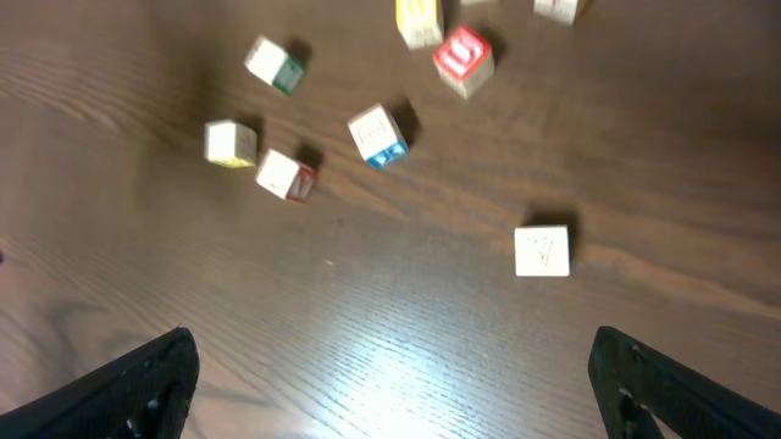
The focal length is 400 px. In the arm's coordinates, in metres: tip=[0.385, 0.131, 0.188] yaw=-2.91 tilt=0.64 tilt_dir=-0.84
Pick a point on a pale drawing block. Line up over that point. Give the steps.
Pale drawing block: pixel (541, 239)
Spot straight below the gripper: (483, 301)
Error right in the image ≈ 0.039 m
Error up in the image ≈ 0.041 m
Image right, in the arm's axes = (cos(yaw), sin(yaw)) = (cos(-2.91), sin(-2.91)) = (-0.973, -0.230)
Image up, in the arm's axes = (-sin(yaw), cos(yaw)) = (0.230, -0.973)
Move = error right * image right + error up * image up = 0.039 * (-0.973, -0.230) + 0.041 * (0.230, -0.973) = (-0.029, -0.049) m
Target = tip + move = (0.385, 0.131) + (-0.029, -0.049) = (0.356, 0.082) m
Length of the move = sqrt((-0.029)^2 + (-0.049)^2) = 0.057 m
Already lined up (within 0.02 m)? 0.057 >= 0.02, so no
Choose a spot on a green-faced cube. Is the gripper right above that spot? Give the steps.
Green-faced cube: pixel (270, 62)
Spot straight below the gripper: (483, 301)
Error right in the image ≈ -0.165 m
Error up in the image ≈ 0.192 m
Image right, in the arm's axes = (cos(yaw), sin(yaw)) = (cos(-2.91), sin(-2.91)) = (-0.973, -0.230)
Image up, in the arm's axes = (-sin(yaw), cos(yaw)) = (0.230, -0.973)
Move = error right * image right + error up * image up = -0.165 * (-0.973, -0.230) + 0.192 * (0.230, -0.973) = (0.205, -0.149) m
Target = tip + move = (0.385, 0.131) + (0.205, -0.149) = (0.590, -0.018) m
Length of the move = sqrt(0.205^2 + (-0.149)^2) = 0.253 m
Lined up (within 0.02 m)? 0.253 >= 0.02, so no
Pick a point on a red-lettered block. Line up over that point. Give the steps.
Red-lettered block: pixel (465, 54)
Spot straight below the gripper: (483, 301)
Error right in the image ≈ -0.003 m
Error up in the image ≈ 0.169 m
Image right, in the arm's axes = (cos(yaw), sin(yaw)) = (cos(-2.91), sin(-2.91)) = (-0.973, -0.230)
Image up, in the arm's axes = (-sin(yaw), cos(yaw)) = (0.230, -0.973)
Move = error right * image right + error up * image up = -0.003 * (-0.973, -0.230) + 0.169 * (0.230, -0.973) = (0.042, -0.164) m
Target = tip + move = (0.385, 0.131) + (0.042, -0.164) = (0.427, -0.033) m
Length of the move = sqrt(0.042^2 + (-0.164)^2) = 0.169 m
Already lined up (within 0.02 m)? 0.169 >= 0.02, so no
